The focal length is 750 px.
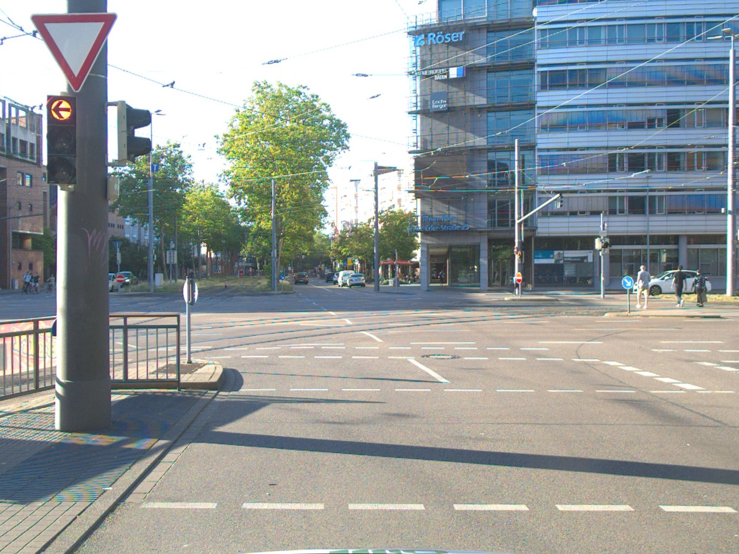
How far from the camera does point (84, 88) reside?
23.7ft

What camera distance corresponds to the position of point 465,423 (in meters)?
7.89

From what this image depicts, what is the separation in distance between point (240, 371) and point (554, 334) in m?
9.80

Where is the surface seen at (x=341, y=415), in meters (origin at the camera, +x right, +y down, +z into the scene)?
(-0.32, 1.46, 8.22)

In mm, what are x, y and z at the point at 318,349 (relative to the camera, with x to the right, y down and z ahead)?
(-1071, 1431, 15518)

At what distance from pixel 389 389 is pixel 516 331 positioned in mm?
10381

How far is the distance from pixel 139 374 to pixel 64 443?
3975 mm

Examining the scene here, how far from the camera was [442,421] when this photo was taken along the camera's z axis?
794 cm

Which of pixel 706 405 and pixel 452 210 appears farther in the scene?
pixel 452 210

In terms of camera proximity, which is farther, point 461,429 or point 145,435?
point 461,429

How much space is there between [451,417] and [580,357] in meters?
6.90

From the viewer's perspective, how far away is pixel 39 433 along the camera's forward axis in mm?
7146

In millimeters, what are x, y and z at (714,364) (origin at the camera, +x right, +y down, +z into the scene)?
(6143, 1480, 13464)

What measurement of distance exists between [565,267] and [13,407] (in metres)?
58.0

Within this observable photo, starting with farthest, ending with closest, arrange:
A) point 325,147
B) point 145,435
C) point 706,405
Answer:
point 325,147 → point 706,405 → point 145,435

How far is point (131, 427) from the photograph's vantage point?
7.41 meters

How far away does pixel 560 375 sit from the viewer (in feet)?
39.0

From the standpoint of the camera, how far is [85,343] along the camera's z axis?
7239 mm

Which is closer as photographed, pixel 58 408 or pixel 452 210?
pixel 58 408

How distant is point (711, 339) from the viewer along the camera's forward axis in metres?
18.1

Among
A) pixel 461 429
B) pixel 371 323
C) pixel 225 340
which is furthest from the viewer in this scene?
pixel 371 323

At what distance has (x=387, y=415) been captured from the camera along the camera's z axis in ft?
27.1

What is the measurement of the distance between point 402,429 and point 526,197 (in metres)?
58.6
